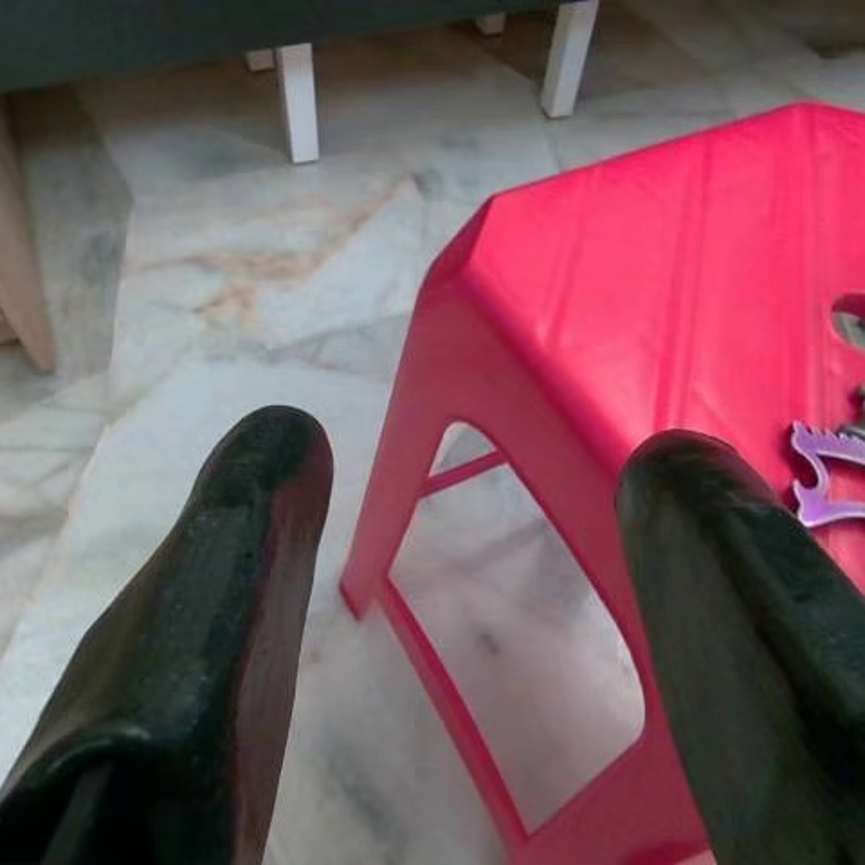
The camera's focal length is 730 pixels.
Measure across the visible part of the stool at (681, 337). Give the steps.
Actual size: about 45.7 cm
Endpoints: (465, 761), (801, 104)
Apparent size = sqrt((801 - 465)^2 + (761 - 104)^2) = 738 px
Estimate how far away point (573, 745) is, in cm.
62.0
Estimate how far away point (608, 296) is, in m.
0.28
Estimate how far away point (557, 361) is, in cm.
26.3
